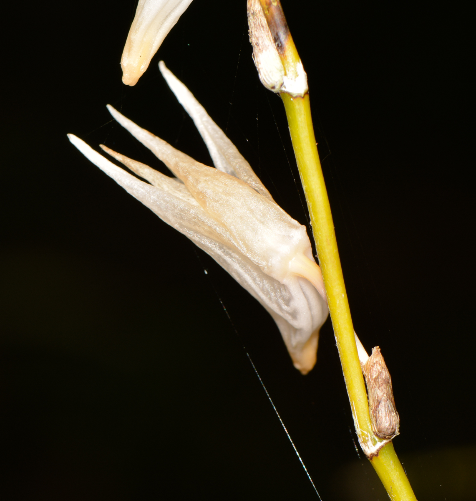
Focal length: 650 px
Give the depth of the green stem at <328, 253> relative to the camera.
1. 59mm
2. 16mm
3. 31mm
1
What is the distance between the camera and the spot at pixel <249, 229>?
1. 175mm
2. 290mm
3. 105mm
4. 63mm
4
Is the spot at pixel <220, 247> at less than 40mm from the camera?
1. Yes
2. No
2
I need the actual distance from the green stem at <328, 253> to the spot at pixel <307, 352>, not the on-screen one.
1. 18mm
2. 36mm
1
What is the depth value of the spot at pixel <305, 275>?
1. 65mm
2. 127mm
3. 46mm
4. 91mm
1
Depth of the spot at pixel <307, 352> from the viewer?
1. 73mm
2. 113mm
1
